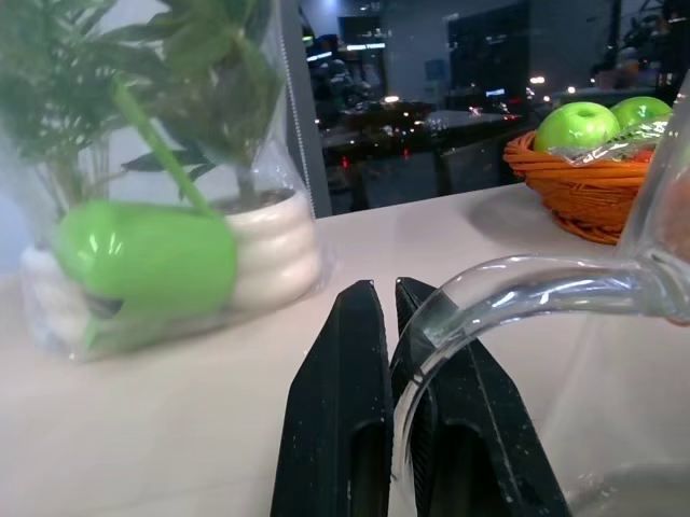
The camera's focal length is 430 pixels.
Input: Can you tell how far the spot at (29, 171) is from the camera? Tell me briefly.
Output: About 21.6 centimeters.
Input: Can you tell how far the spot at (219, 360) is from the camera? Tell me briefly.
Output: About 25.3 centimeters.
Input: Can you tell how far the spot at (401, 354) is from the camera? Tell me briefly.
Output: About 7.2 centimeters.
